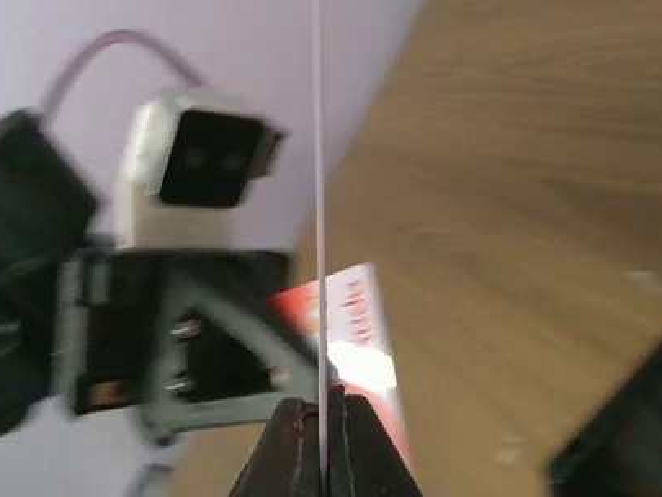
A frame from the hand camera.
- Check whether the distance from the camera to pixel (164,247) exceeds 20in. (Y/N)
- N
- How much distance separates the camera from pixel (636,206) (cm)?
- 36.7cm
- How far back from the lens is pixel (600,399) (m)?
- 0.337m
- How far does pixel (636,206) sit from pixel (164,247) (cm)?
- 26.7cm
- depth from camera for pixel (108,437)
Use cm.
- 80.5cm
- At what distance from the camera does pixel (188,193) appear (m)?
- 0.249m
